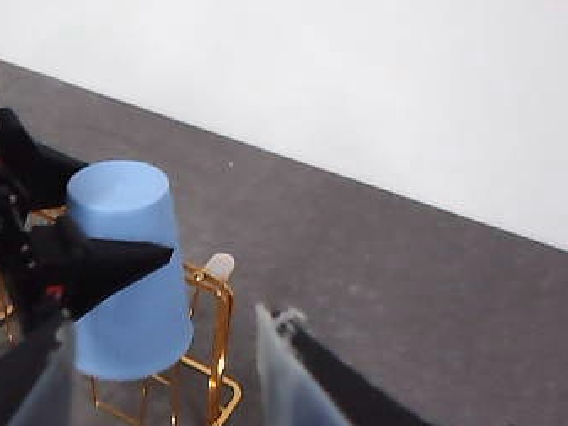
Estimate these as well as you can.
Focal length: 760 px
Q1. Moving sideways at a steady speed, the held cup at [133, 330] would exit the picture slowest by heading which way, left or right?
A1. right

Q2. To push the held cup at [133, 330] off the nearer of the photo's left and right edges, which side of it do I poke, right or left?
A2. right

